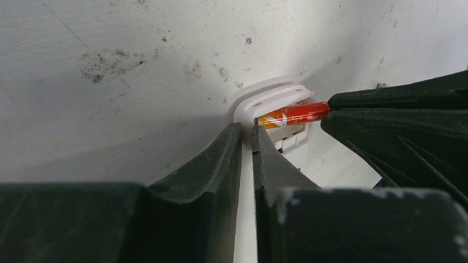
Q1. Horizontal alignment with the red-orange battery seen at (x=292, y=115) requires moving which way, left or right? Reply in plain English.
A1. Should be right.

